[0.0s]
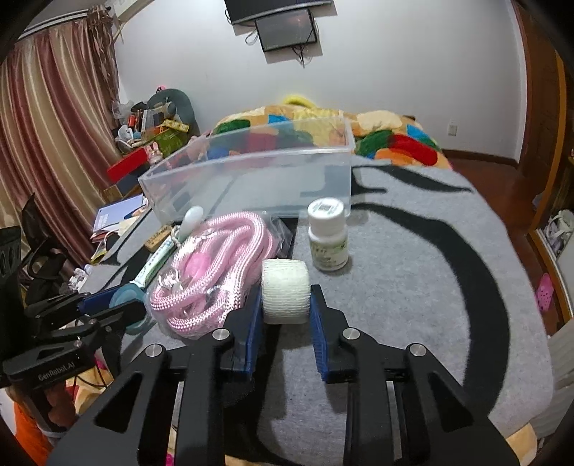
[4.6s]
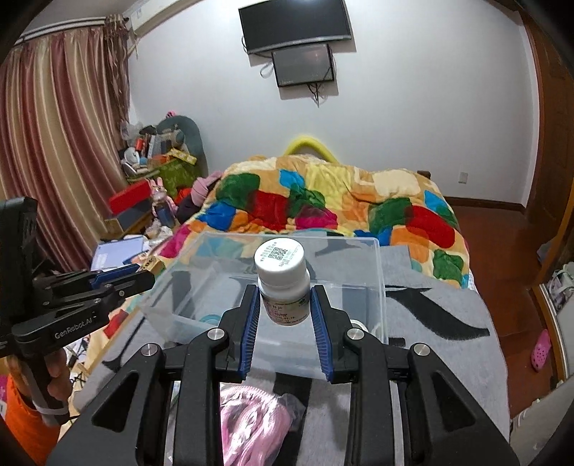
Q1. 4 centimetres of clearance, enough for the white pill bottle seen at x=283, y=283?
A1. yes

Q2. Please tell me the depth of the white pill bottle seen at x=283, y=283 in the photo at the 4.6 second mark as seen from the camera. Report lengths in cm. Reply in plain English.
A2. Close to 10.2 centimetres.

